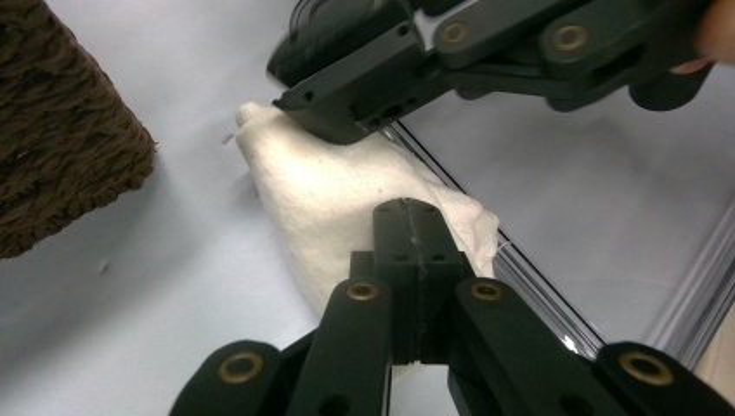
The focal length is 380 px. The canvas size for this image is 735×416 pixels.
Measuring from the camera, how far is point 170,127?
12.6 centimetres

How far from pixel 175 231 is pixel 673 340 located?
0.179 metres

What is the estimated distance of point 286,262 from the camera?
0.392 feet

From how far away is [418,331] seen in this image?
0.235ft

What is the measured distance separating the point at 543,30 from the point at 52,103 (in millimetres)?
99

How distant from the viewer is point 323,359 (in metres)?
0.050

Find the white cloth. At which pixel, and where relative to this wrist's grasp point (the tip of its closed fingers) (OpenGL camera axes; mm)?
[347, 195], offset (-15, 10, 19)

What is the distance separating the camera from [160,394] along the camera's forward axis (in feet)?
0.331

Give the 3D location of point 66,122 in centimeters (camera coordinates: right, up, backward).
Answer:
(-6.6, 1.9, -8.2)

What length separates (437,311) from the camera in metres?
0.071

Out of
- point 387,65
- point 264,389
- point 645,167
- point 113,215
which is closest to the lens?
point 264,389

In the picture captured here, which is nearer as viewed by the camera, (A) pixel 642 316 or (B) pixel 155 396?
(B) pixel 155 396

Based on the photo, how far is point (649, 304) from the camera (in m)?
0.142

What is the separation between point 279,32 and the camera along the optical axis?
0.485ft

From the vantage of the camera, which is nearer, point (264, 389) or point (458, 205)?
point (264, 389)

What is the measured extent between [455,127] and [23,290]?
14.9cm

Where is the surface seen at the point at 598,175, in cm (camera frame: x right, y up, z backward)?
(9.9, 1.3, -15.9)

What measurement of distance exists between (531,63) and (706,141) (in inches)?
6.52
